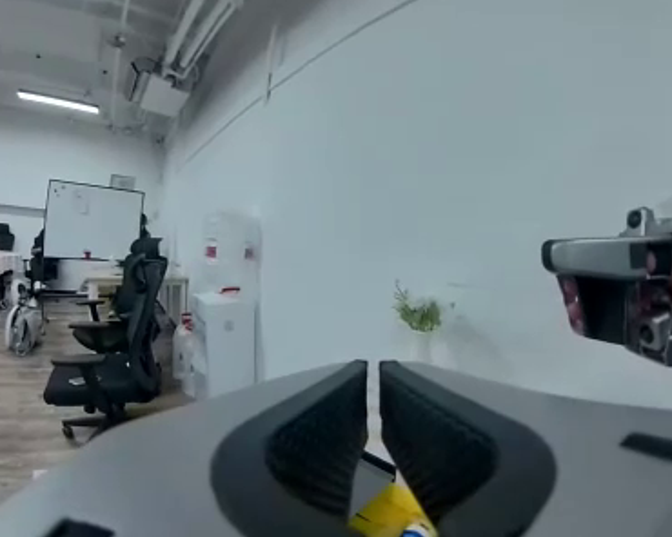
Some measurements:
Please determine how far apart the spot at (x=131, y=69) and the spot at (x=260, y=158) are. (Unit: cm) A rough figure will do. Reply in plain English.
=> The distance separating the spot at (x=131, y=69) and the spot at (x=260, y=158) is roughly 290cm.
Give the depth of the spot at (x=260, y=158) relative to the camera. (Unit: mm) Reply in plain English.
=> In this image, the depth of the spot at (x=260, y=158) is roughly 1591mm.
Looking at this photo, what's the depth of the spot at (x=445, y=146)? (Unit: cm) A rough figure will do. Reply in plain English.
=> Measured from the camera, the spot at (x=445, y=146) is 73cm away.
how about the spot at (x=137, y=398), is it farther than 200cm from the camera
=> no
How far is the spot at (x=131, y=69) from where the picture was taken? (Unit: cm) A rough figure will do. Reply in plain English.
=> The distance from the camera to the spot at (x=131, y=69) is 250cm.
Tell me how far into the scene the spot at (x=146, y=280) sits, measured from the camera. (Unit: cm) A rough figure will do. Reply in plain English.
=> From the viewpoint of this photo, the spot at (x=146, y=280) is 125cm away.
